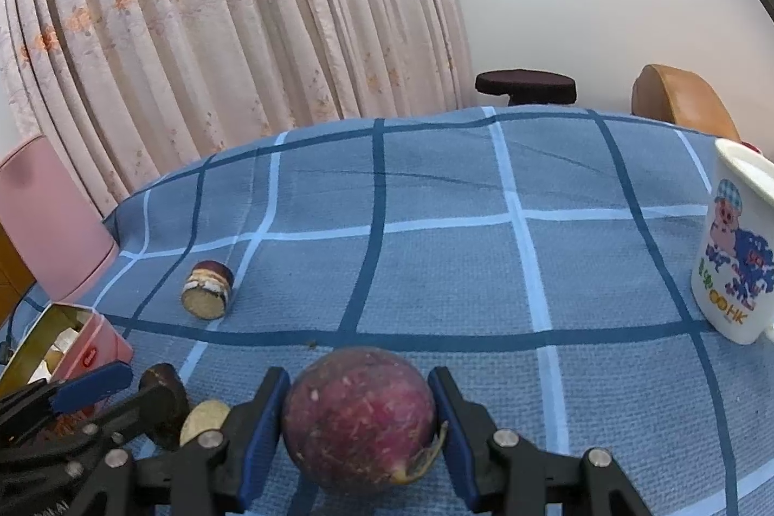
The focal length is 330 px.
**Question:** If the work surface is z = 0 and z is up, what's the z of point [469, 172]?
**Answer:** approximately 1.8 centimeters

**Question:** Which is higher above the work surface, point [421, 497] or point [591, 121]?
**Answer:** point [591, 121]

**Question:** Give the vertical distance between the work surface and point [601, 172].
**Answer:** approximately 2.2 centimeters

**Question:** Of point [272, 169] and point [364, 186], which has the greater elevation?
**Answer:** point [272, 169]

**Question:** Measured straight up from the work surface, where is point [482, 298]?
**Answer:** approximately 0.0 centimeters

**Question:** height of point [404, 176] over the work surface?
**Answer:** approximately 1.8 centimeters

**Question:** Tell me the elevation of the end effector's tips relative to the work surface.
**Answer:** approximately 2.4 centimeters

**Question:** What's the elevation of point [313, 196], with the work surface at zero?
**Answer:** approximately 1.5 centimeters

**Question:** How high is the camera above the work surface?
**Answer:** approximately 13.6 centimeters

